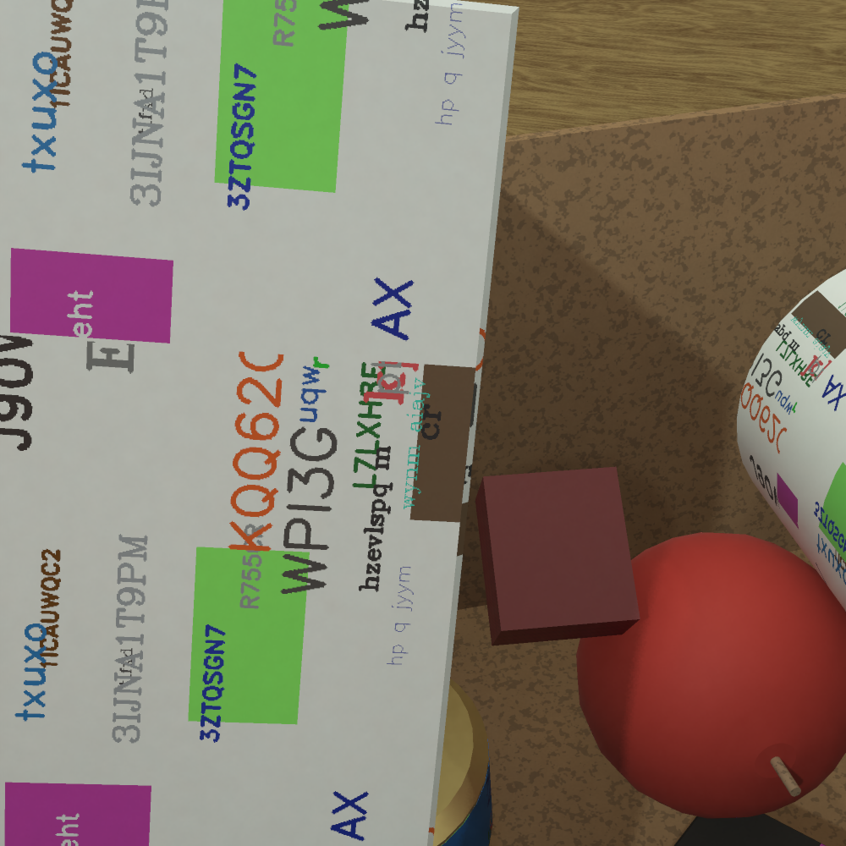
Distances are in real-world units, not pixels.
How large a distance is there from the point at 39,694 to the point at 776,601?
0.195 m

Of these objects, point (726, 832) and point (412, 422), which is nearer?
point (412, 422)

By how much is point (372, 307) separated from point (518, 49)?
3061 mm

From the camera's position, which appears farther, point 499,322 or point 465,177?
point 499,322

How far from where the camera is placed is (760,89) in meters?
2.780

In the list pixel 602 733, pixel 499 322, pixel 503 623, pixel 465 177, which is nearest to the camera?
pixel 465 177

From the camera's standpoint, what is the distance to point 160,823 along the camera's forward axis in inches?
5.29

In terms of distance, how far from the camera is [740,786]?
0.923ft

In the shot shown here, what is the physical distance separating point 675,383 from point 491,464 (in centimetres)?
6.5

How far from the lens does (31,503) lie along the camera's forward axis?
12.4 centimetres

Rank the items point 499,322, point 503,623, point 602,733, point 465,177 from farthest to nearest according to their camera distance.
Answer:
point 499,322 → point 602,733 → point 503,623 → point 465,177

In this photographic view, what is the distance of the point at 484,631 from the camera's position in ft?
1.367

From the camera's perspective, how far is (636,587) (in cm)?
29.4

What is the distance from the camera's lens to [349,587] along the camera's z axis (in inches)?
5.12

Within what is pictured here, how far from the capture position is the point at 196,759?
13.3 cm

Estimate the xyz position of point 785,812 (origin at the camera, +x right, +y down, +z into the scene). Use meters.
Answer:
(0.103, 0.110, 0.344)

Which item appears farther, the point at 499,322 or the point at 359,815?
the point at 499,322

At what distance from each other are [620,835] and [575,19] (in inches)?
110.75

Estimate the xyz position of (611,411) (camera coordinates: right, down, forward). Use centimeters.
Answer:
(6.1, -0.4, 39.5)

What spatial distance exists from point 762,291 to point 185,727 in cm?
29.3

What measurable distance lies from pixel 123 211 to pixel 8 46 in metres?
0.018

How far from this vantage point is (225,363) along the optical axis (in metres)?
0.123

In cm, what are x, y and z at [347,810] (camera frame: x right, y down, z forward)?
(-0.9, 4.3, 13.7)
